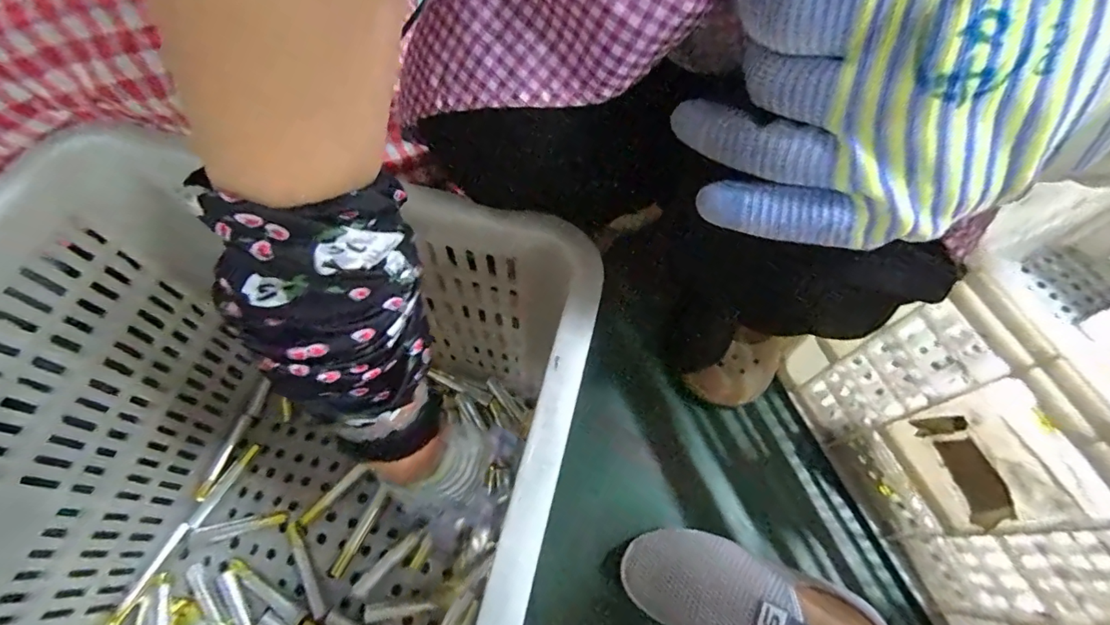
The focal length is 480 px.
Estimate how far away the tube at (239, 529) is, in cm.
46.0
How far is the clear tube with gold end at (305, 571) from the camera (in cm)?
43.9
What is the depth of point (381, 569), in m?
0.436
